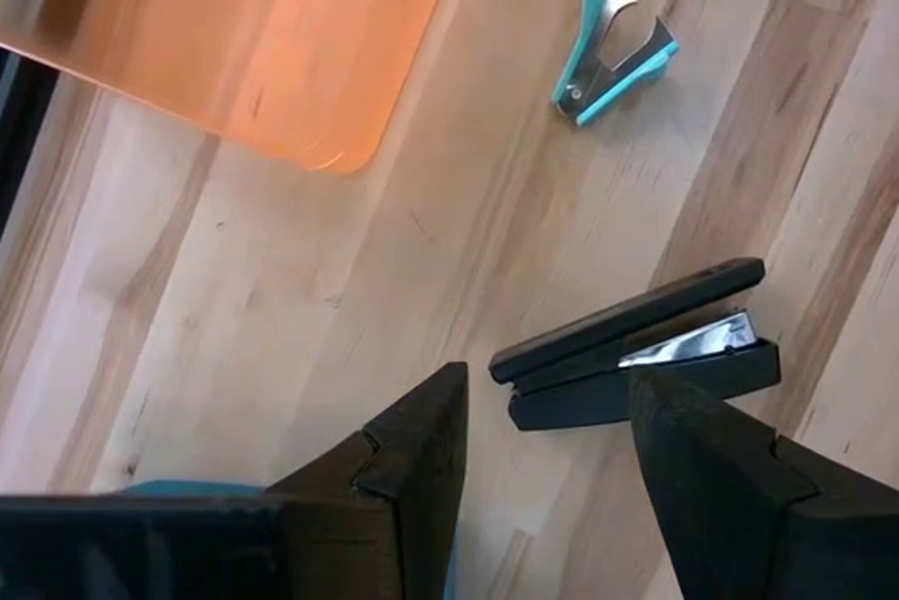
Along the line the hand is pointing, how far ahead of the fingertips does the stapler at (635,340) lie? (Unit: centimeters) Use a full sentence.
Moving straight along its axis, the tool tip reaches the level of the stapler at (635,340) after 11.3 cm.
Sideways adjustment for the stapler at (635,340)? (Unit: centimeters) Use a full sentence.
In the left-right direction, the stapler at (635,340) is displaced from the claw by 4.6 cm right.
